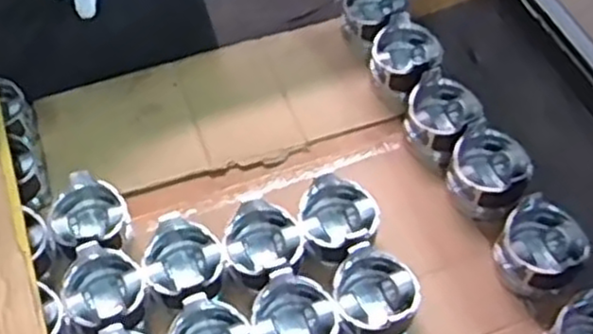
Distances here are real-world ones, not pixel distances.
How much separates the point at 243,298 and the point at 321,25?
42.0 cm

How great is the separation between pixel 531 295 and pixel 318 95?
1.212 feet

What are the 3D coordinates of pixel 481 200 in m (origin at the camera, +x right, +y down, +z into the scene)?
(0.208, 0.038, 0.833)

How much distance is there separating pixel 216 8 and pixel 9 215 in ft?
4.071

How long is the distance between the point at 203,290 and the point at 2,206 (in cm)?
23.2

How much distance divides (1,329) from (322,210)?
364 mm

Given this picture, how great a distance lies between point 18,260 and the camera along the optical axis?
71.5cm

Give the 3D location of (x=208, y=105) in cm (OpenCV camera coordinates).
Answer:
(-11.7, -8.1, 96.4)

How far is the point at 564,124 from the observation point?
2.478 feet

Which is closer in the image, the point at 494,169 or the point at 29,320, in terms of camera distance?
the point at 29,320

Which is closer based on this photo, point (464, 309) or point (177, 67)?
point (464, 309)

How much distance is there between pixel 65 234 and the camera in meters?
0.784

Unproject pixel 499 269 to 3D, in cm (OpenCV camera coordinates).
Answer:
(22.0, 11.2, 80.2)

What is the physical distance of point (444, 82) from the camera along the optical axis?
36.48 inches

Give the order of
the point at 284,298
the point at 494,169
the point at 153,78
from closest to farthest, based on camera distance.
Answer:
1. the point at 284,298
2. the point at 494,169
3. the point at 153,78

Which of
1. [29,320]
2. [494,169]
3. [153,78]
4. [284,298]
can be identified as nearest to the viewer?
[29,320]

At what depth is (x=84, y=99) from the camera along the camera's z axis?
96.9cm

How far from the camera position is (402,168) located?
90.4 centimetres

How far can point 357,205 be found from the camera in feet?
2.655

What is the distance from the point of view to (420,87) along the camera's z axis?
89.5 centimetres

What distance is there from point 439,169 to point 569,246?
18.1 cm

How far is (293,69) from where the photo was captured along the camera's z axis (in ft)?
3.235

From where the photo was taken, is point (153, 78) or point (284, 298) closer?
point (284, 298)
